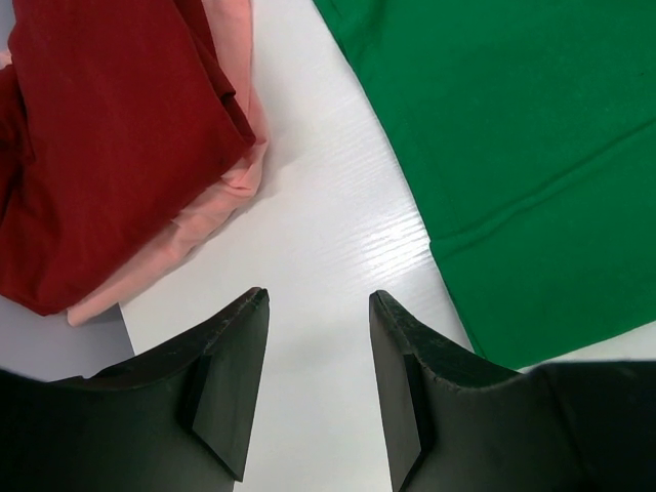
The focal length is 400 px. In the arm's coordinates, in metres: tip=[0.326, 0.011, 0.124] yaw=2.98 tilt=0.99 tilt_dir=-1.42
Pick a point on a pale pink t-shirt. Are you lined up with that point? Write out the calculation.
Pale pink t-shirt: at (229, 15)
Where the gripper would land if lowered vertically: (397, 282)
Offset right in the picture: about -0.119 m
Offset up in the picture: about 0.192 m
Picture right, in the arm's axes = (cos(yaw), sin(yaw)) = (cos(2.98), sin(2.98)) = (-0.987, 0.161)
Picture up, in the arm's axes = (-sin(yaw), cos(yaw)) = (-0.161, -0.987)
Move = offset right * picture right + offset up * picture up = -0.119 * (-0.987, 0.161) + 0.192 * (-0.161, -0.987) = (0.087, -0.209) m
Goal = tip + move = (0.326, 0.011) + (0.087, -0.209) = (0.413, -0.198) m
Distance to move = sqrt(0.087^2 + (-0.209)^2) = 0.226 m
Lined up (within 0.02 m)? 0.226 >= 0.02, so no
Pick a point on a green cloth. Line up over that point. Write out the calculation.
Green cloth: at (514, 105)
Where the gripper would land if lowered vertically: (397, 282)
Offset right in the picture: about 0.068 m
Offset up in the picture: about 0.099 m
Picture right, in the arm's axes = (cos(yaw), sin(yaw)) = (cos(2.98), sin(2.98)) = (-0.987, 0.161)
Picture up, in the arm's axes = (-sin(yaw), cos(yaw)) = (-0.161, -0.987)
Move = offset right * picture right + offset up * picture up = 0.068 * (-0.987, 0.161) + 0.099 * (-0.161, -0.987) = (-0.083, -0.087) m
Goal = tip + move = (0.326, 0.011) + (-0.083, -0.087) = (0.243, -0.076) m
Distance to move = sqrt((-0.083)^2 + (-0.087)^2) = 0.120 m
Lined up before the move (within 0.02 m)? 0.120 >= 0.02, so no
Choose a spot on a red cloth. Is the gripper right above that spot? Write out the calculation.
Red cloth: at (130, 123)
Where the gripper would land if lowered vertically: (397, 282)
Offset right in the picture: about -0.148 m
Offset up in the picture: about 0.100 m
Picture right, in the arm's axes = (cos(yaw), sin(yaw)) = (cos(2.98), sin(2.98)) = (-0.987, 0.161)
Picture up, in the arm's axes = (-sin(yaw), cos(yaw)) = (-0.161, -0.987)
Move = offset right * picture right + offset up * picture up = -0.148 * (-0.987, 0.161) + 0.100 * (-0.161, -0.987) = (0.130, -0.123) m
Goal = tip + move = (0.326, 0.011) + (0.130, -0.123) = (0.456, -0.112) m
Distance to move = sqrt(0.130^2 + (-0.123)^2) = 0.179 m
Lined up (within 0.02 m)? 0.179 >= 0.02, so no
